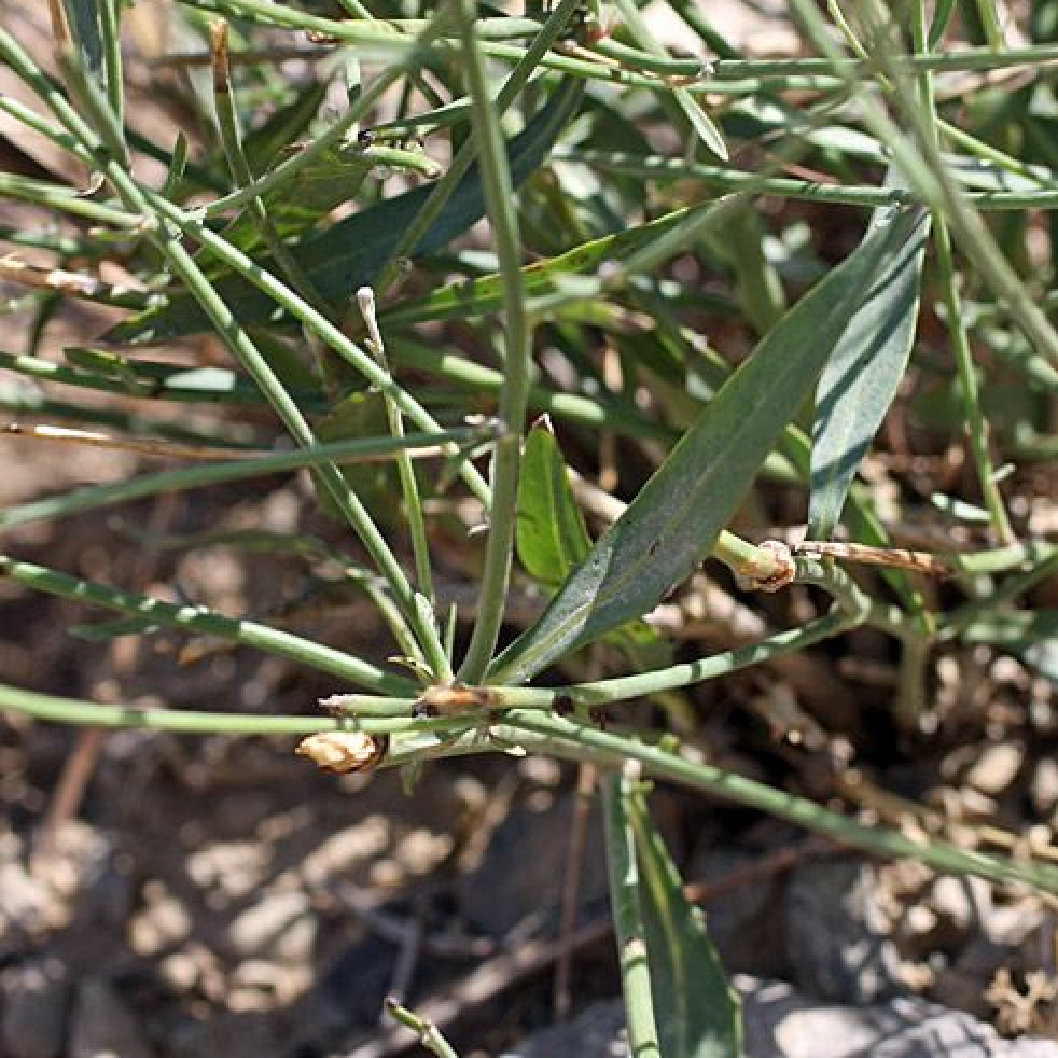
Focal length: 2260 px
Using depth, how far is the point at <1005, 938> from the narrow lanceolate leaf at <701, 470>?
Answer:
107 mm
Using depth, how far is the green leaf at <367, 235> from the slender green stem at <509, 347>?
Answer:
74 mm
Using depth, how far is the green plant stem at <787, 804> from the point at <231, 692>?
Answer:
184 mm
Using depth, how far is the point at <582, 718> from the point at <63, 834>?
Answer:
160 mm
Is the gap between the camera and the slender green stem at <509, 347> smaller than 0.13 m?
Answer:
No
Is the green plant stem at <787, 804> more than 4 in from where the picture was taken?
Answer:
Yes
